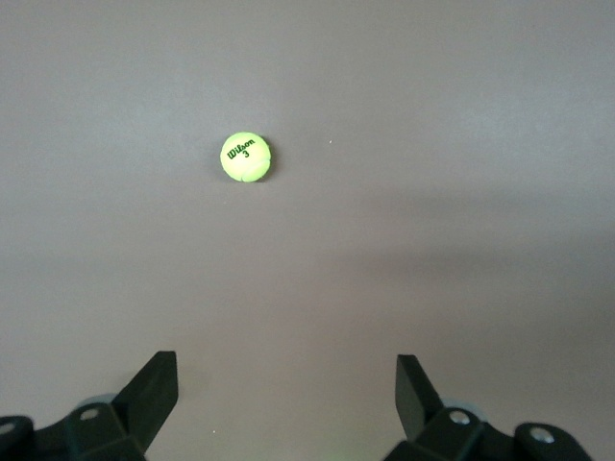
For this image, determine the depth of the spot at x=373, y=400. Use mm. ~632mm.
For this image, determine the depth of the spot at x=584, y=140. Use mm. ~544mm.
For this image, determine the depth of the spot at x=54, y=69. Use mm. ~537mm.
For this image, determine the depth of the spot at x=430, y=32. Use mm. ~519mm.
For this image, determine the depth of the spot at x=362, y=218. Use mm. ~572mm.
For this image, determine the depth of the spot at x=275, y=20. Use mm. ~519mm.
